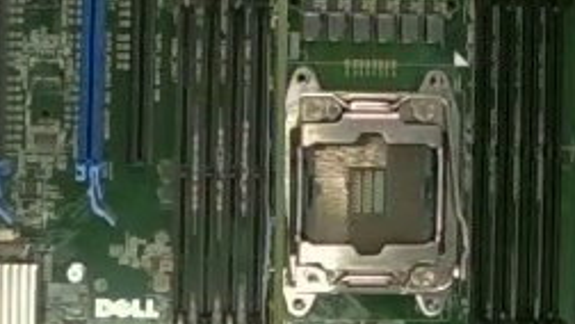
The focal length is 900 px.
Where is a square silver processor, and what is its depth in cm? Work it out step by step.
Location: (377, 222)
Endpoints: (374, 294), (377, 93)
Size in pixels = √((377 − 374)² + (294 − 93)²) = 201 px
Actual size ≈ 8.3 cm
Depth = focal length × actual size / size in pixels = 900 × 8.3 / 201 = 37.2 cm
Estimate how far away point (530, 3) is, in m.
0.377
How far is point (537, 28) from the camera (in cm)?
37.8
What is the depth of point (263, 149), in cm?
37.4
